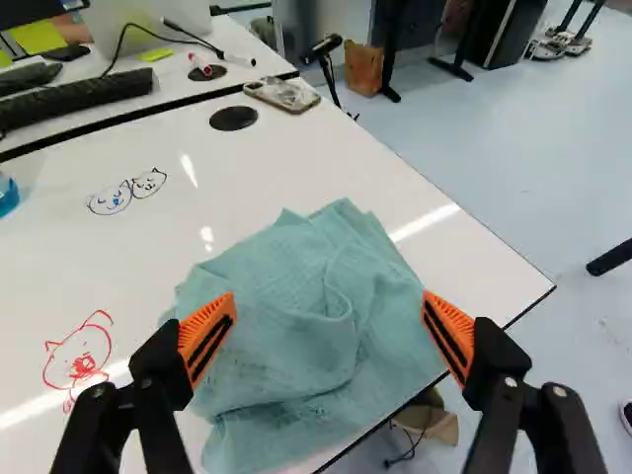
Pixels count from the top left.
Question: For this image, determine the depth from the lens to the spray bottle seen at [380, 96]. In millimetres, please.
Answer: I can't spot any spray bottle.

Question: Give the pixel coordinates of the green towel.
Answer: [297, 336]

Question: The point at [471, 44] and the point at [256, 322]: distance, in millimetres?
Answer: My estimate is 3576 mm.

